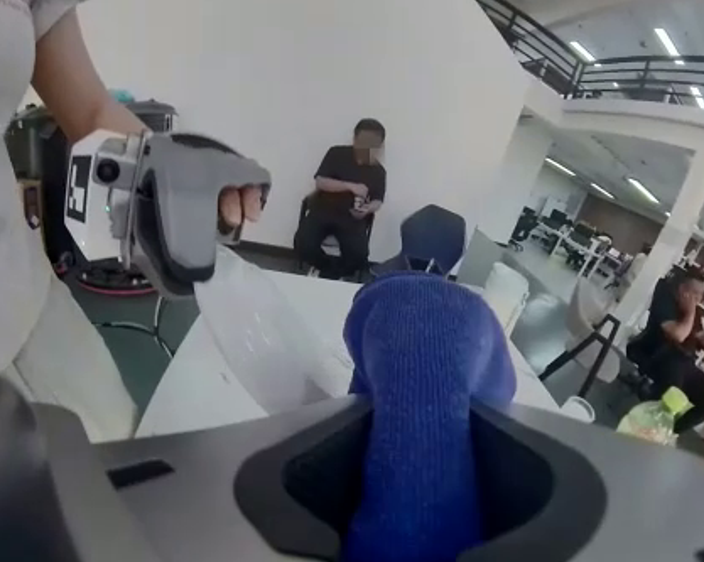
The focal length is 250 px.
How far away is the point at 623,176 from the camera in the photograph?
299.2 centimetres

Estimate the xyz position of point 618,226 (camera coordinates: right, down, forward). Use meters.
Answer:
(6.387, -1.317, 3.969)

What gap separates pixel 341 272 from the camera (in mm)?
1629

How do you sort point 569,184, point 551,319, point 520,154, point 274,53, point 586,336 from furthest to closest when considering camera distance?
point 569,184 → point 520,154 → point 551,319 → point 274,53 → point 586,336

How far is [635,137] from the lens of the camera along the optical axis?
151.4 cm

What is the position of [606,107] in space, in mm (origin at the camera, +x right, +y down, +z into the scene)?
(3079, -2279, 1769)

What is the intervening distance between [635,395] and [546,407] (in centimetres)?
210.0

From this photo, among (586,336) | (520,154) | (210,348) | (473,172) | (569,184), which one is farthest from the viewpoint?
(569,184)

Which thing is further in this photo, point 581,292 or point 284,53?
point 284,53

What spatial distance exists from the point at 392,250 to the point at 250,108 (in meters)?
1.498

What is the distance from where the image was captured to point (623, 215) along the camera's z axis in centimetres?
379.9

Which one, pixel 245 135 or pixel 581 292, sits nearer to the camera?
pixel 581 292

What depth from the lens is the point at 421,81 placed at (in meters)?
1.505

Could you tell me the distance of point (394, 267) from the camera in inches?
63.19

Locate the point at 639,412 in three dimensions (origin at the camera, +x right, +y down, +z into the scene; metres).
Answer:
(0.349, 0.182, 0.174)

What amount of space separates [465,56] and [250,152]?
1.718m

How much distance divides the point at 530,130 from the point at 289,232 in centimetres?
507.5

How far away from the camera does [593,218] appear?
468.3 centimetres

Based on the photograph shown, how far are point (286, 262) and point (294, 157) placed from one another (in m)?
0.758

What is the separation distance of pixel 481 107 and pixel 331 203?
1.437 m

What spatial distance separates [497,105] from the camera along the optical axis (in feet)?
5.213

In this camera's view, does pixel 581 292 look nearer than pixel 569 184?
Yes

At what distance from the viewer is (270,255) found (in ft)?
6.535
